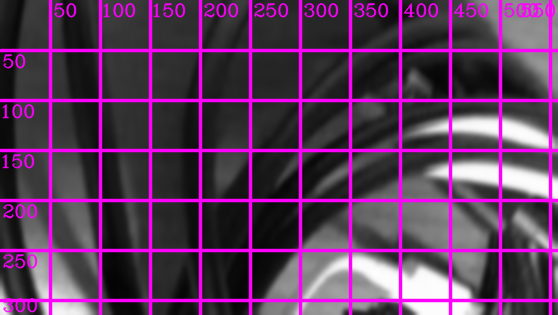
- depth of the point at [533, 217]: 14.4 centimeters
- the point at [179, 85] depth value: 13.1 centimeters
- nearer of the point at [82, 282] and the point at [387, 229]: The point at [82, 282]
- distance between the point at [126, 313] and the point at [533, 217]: 8.1 centimeters
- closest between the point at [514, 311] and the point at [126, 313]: The point at [126, 313]
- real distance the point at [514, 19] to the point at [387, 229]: 5.4 centimeters
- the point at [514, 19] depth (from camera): 15.6 centimeters
